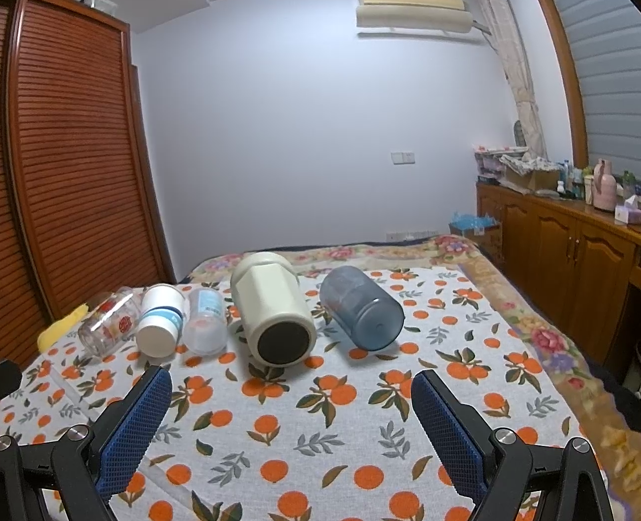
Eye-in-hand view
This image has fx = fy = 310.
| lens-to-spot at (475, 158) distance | 2.07 m. |
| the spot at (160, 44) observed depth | 1.78 m. |
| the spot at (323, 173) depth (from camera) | 2.17 m. |
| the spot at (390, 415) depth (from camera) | 0.23 m. |
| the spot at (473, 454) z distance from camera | 0.06 m. |
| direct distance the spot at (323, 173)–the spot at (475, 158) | 1.20 m. |
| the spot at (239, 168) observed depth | 2.15 m. |
